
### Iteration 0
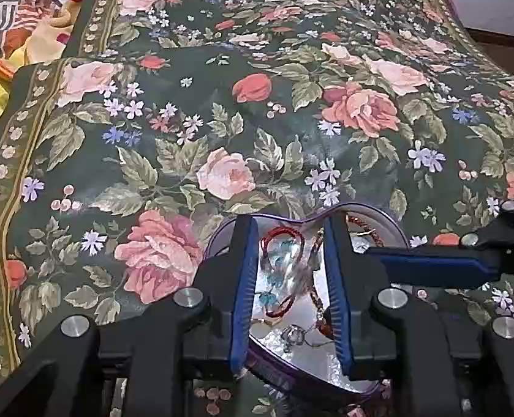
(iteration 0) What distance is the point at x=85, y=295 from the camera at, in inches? 6.9

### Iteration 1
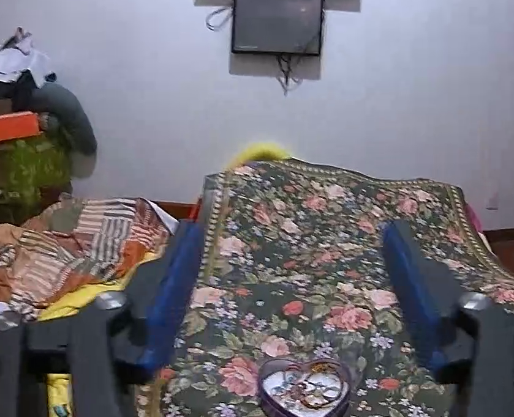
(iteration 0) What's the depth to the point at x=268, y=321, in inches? 6.3

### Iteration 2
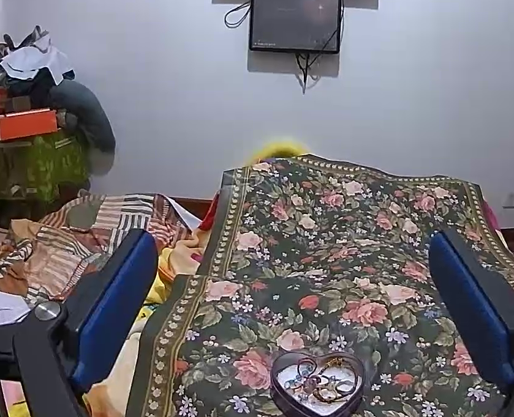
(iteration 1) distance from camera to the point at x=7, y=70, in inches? 51.7
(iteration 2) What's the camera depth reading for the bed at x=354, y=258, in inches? 27.0
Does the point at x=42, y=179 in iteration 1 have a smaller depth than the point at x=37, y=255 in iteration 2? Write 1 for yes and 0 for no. 0
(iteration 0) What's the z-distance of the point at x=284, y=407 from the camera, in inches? 6.1
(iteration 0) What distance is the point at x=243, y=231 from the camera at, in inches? 4.5
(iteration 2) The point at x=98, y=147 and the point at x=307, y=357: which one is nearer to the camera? point at x=307, y=357
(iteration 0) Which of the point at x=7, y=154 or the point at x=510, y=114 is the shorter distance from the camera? point at x=7, y=154
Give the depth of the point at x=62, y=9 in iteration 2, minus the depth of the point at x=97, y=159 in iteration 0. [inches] 53.7
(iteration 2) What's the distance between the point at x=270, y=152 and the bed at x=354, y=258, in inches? 44.0
